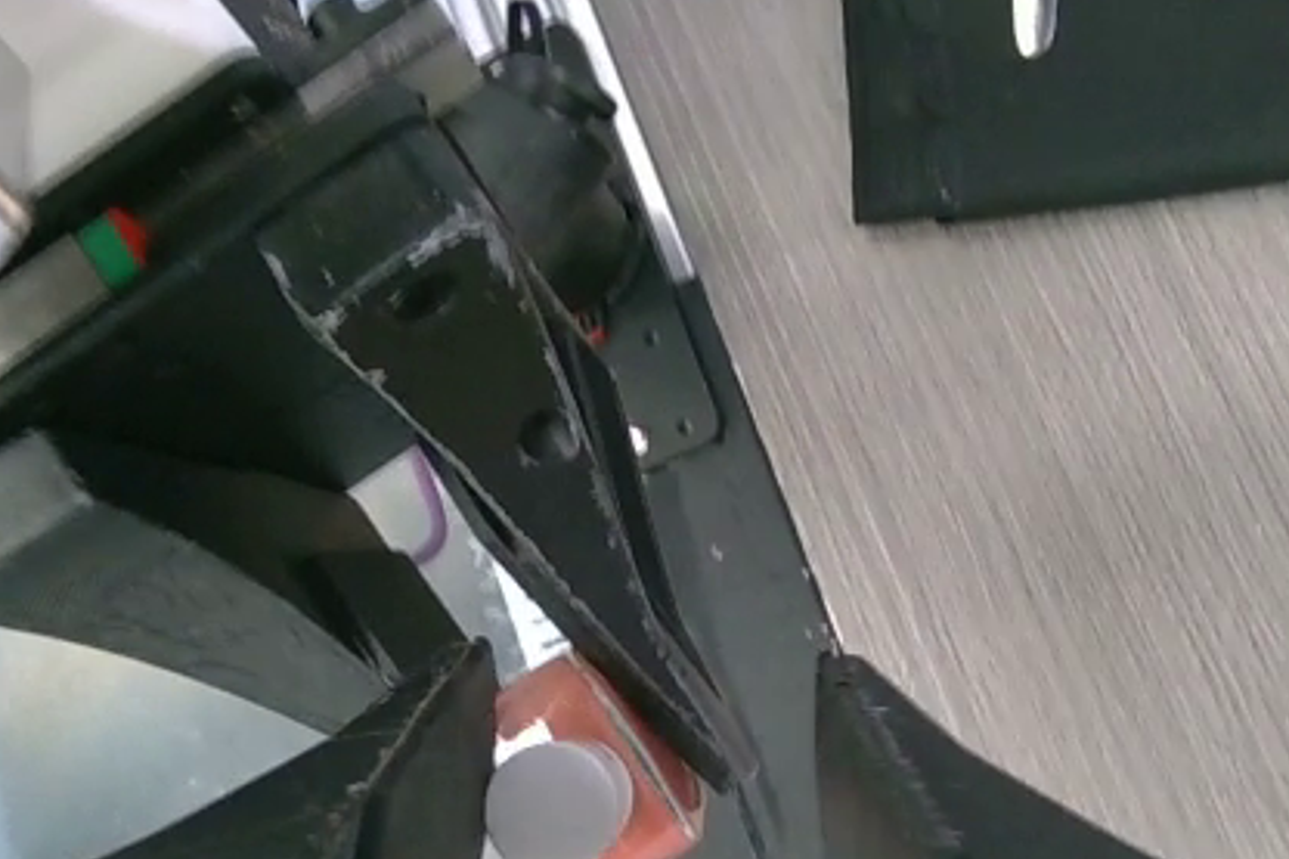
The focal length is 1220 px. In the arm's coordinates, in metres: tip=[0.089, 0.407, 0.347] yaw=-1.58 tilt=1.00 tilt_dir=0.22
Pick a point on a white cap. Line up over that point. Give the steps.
White cap: at (559, 795)
Where the gripper would land: (955, 647)
Error right in the image ≈ -0.013 m
Error up in the image ≈ -0.016 m
Image right, in the arm's axes = (cos(yaw), sin(yaw)) = (cos(-1.58), sin(-1.58)) = (-0.009, -1.000)
Image up, in the arm's axes = (-sin(yaw), cos(yaw)) = (1.000, -0.009)
Move = error right * image right + error up * image up = -0.013 * (-0.009, -1.000) + (-0.016) * (1.000, -0.009) = (-0.016, 0.013) m
New position = tip + move = (0.089, 0.407) + (-0.016, 0.013) = (0.073, 0.420) m
Length of the move = sqrt((-0.016)^2 + 0.013^2) = 0.021 m
Lined up before the move (within 0.02 m)? 0.021 >= 0.02, so no
